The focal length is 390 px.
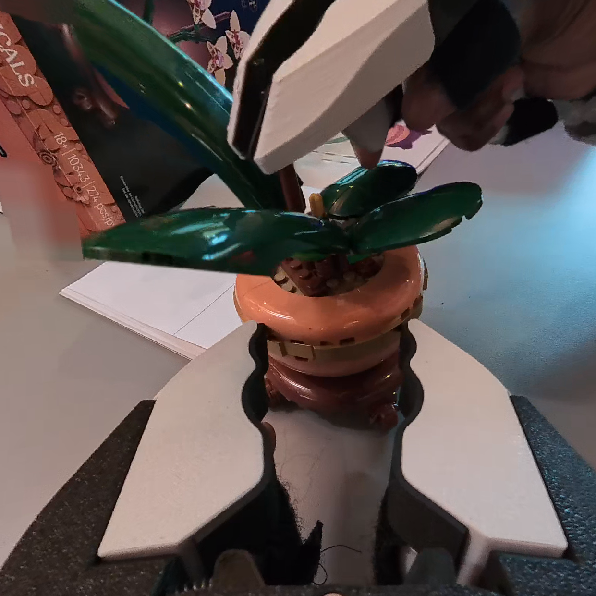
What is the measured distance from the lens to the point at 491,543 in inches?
2.11

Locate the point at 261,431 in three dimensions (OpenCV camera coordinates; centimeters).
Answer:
(-0.7, 3.0, 8.1)

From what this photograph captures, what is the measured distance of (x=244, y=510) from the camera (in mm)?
64

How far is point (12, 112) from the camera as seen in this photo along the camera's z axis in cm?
28.5

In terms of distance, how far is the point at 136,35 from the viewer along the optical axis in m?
0.123

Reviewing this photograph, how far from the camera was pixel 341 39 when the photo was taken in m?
0.105

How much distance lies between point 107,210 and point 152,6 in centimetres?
15.1

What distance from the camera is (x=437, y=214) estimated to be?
113mm

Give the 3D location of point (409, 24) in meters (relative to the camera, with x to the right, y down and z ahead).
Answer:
(0.028, -0.064, 0.103)

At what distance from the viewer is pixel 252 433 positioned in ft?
0.263

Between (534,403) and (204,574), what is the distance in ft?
0.557

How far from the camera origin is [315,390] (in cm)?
14.5

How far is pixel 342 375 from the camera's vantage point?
5.46 inches

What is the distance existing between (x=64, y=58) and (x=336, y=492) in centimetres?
32.0

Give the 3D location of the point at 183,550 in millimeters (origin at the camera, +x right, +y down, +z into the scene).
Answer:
(-18, 41, 58)
